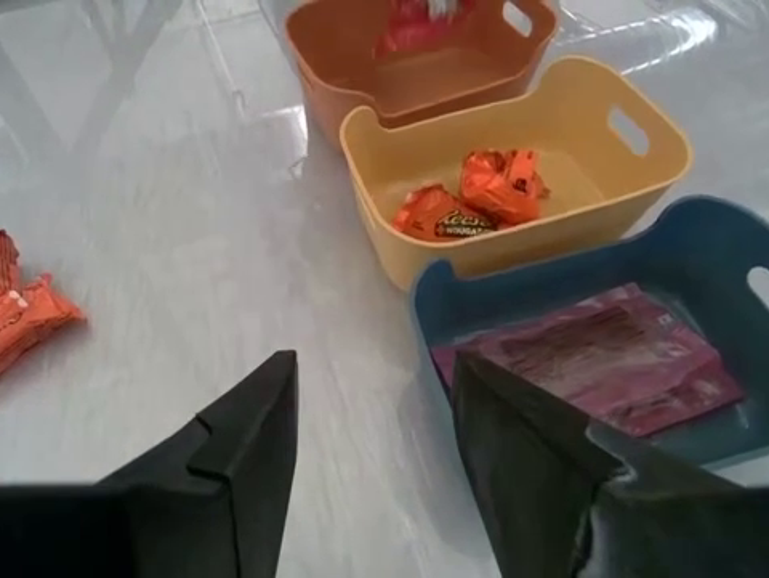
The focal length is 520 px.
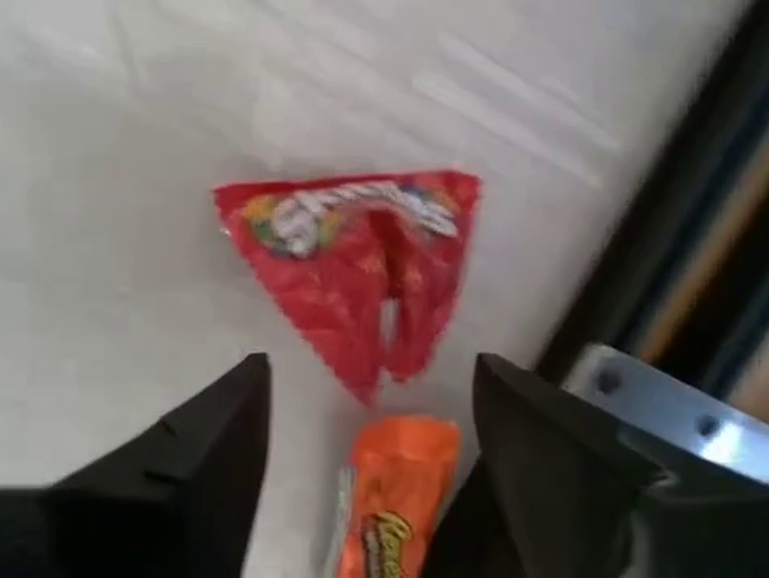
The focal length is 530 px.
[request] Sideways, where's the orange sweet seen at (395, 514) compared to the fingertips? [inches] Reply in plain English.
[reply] For the orange sweet seen at (395, 514): 0.4 in to the right.
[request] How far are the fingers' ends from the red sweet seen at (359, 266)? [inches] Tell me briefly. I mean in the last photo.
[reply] I'd put it at 1.6 in.
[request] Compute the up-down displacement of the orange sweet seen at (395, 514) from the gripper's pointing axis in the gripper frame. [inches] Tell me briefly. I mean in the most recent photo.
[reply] Offset is 3.0 in down.
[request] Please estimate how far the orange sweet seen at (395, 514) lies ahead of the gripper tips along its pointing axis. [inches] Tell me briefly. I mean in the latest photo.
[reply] 1.7 in.
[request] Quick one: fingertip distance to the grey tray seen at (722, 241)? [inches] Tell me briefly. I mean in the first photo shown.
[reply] Roughly 7.9 in.
